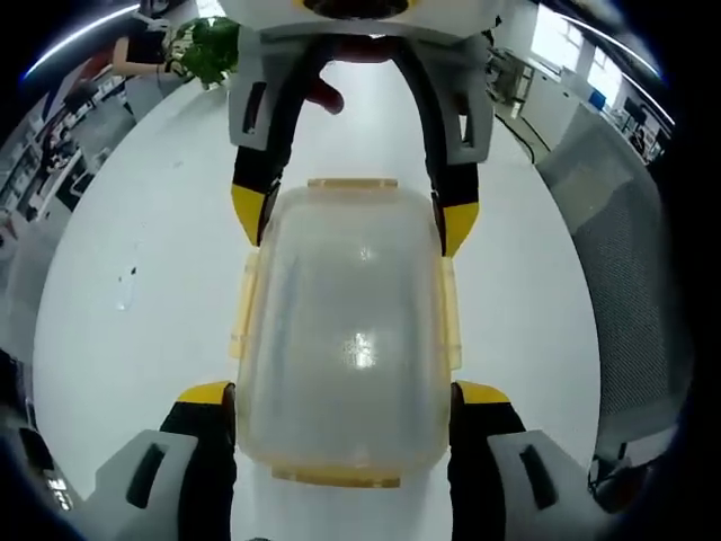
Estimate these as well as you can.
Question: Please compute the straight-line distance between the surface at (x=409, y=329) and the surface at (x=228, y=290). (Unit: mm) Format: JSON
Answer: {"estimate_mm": 166}

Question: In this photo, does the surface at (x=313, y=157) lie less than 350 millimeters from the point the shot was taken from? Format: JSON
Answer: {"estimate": true}

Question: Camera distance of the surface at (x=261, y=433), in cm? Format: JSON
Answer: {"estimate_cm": 10.5}

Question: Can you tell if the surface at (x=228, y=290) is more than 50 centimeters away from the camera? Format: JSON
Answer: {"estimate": false}

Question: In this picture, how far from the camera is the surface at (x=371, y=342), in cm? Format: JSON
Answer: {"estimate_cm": 13.5}

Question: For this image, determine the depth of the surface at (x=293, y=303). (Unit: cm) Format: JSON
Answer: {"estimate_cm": 14.5}

